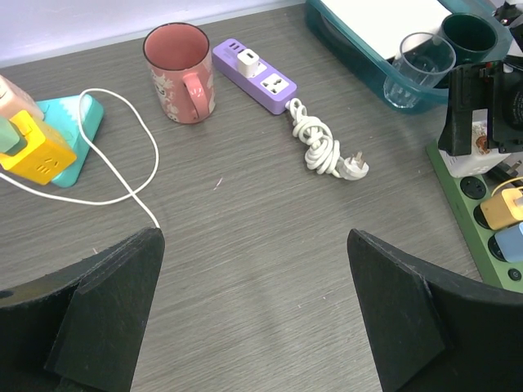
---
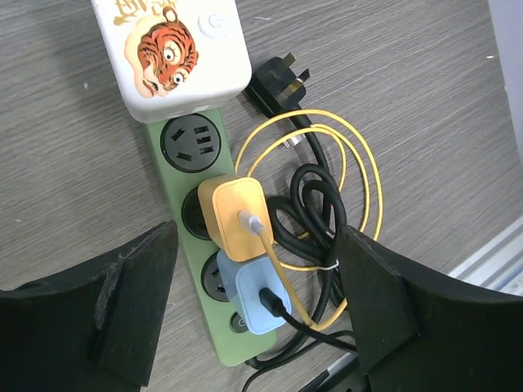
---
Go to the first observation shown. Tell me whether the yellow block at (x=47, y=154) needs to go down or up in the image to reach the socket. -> up
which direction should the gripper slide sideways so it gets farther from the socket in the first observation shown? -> left
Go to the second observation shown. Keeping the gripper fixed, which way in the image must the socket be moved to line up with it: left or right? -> right
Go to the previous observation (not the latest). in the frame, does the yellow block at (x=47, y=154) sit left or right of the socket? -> left
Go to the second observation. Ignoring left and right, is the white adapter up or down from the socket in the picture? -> up
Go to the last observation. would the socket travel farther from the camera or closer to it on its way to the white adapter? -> closer
